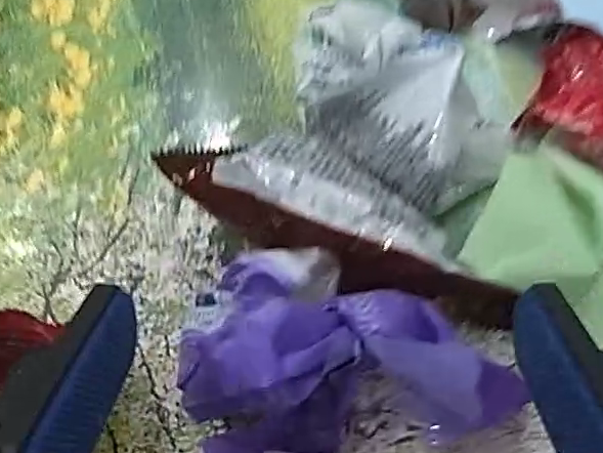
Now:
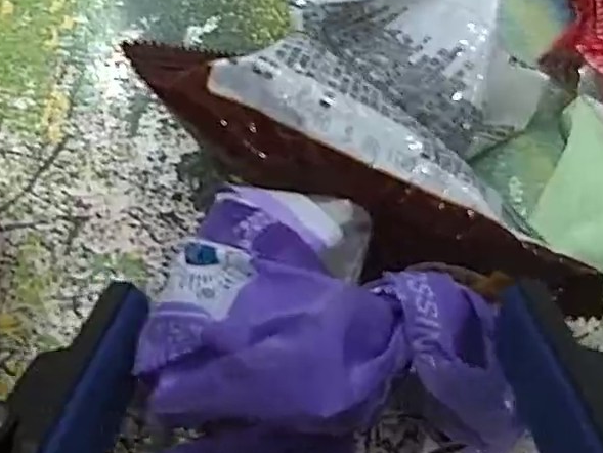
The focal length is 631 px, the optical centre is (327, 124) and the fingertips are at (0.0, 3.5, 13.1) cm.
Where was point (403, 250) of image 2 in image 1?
[363, 282]
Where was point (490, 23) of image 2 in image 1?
[445, 99]
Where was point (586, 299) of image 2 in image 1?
[500, 316]
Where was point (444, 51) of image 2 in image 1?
[412, 127]
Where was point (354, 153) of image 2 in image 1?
[316, 217]
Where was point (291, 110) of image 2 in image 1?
[271, 190]
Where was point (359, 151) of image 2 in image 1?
[320, 215]
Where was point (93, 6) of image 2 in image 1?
[144, 117]
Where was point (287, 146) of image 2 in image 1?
[271, 216]
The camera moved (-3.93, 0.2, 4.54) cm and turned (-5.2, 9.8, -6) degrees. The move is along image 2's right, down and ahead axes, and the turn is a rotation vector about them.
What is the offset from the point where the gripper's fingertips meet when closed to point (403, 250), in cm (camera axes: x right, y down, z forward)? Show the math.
In image 1: (363, 282)
Lens distortion: small
Corrected for the turn = (363, 282) rotated by (5.2, -9.8, 6) degrees = (242, 220)
Shift in x = 242 - 403 = -161 px
Pixels from centre = 242 - 327 = -85 px
Depth = (focal length * move right - pixels from centre * move ahead) / shift = (631 * (-3.93) - (-85) * 4.54) / (-161) = (-2479.83 - (-385.9)) / (-161) = -2093.93 / (-161) = 13.0 cm
Right of the camera = (x - centre x) * depth / focal length = (403 - 327) * 13.0 / 631 = 1.6 cm
Down from the camera = (y - centre y) * depth / focal length = (250 - 124) * 13.0 / 631 = 2.6 cm
From the fingertips = (right, down, depth) - fingertips = (1.6, 2.6, 13.0) - (0.0, 3.5, 13.1) = (1.6, -0.9, -0.1) cm
If I closed now, would that point be between the fingertips? yes
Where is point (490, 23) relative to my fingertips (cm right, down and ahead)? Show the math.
In image 1: (445, 99)
Lens distortion: small
Corrected for the turn = (445, 99) rotated by (5.2, -9.8, 6) degrees = (341, 49)
Shift in x = 341 - 490 = -149 px
Pixels from centre = 341 - 327 = 14 px
Depth = (focal length * move right - pixels from centre * move ahead) / shift = (631 * (-3.93) - 14 * 4.54) / (-149) = (-2479.83 - 63.56) / (-149) = -2543.39 / (-149) = 17.1 cm
Right of the camera ~ 4.6 cm
Down from the camera ~ -2.8 cm
From the fingertips = (right, down, depth) - fingertips = (4.6, -2.8, 17.1) - (0.0, 3.5, 13.1) = (4.6, -6.3, 4.0) cm
If I closed now, would that point be between the fingertips? no
